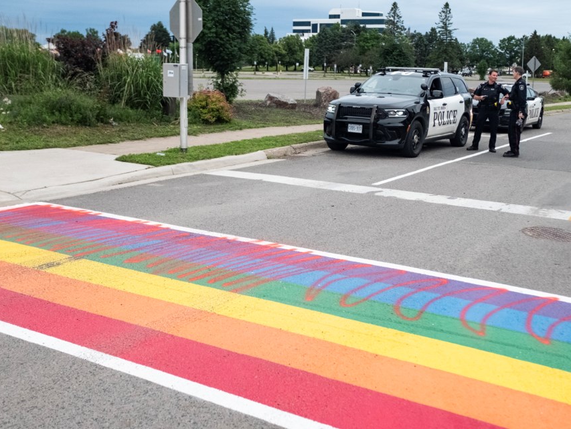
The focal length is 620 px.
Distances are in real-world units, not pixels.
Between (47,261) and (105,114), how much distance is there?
1047cm

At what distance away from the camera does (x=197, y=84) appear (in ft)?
109

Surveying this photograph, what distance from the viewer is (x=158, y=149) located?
512 inches

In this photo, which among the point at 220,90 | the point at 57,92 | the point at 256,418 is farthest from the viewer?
the point at 220,90

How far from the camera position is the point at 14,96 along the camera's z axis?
1518cm

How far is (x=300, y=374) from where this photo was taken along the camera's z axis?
3.84m

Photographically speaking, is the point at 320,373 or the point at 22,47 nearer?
the point at 320,373

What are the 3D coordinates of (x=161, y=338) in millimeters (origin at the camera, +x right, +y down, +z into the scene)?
(-850, 848, 4290)

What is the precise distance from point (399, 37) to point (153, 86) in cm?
3668

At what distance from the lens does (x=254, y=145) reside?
45.4 feet

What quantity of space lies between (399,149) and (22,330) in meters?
10.7

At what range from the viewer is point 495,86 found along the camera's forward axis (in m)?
15.1

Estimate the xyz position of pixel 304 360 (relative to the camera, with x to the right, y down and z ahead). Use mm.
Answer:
(125, 939, 4027)

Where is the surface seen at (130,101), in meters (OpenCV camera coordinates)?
(-4.16, -3.03, 16.80)

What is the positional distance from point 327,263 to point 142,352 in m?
2.45

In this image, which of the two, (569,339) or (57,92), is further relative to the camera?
(57,92)

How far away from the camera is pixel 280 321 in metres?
4.63

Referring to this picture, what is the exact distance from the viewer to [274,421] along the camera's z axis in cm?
331

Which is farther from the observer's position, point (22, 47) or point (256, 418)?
point (22, 47)

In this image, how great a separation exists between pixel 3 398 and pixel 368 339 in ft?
7.66

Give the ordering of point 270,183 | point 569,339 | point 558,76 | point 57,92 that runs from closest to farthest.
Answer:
point 569,339
point 270,183
point 57,92
point 558,76

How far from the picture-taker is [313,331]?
448 centimetres

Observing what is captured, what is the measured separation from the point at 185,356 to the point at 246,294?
47.7 inches
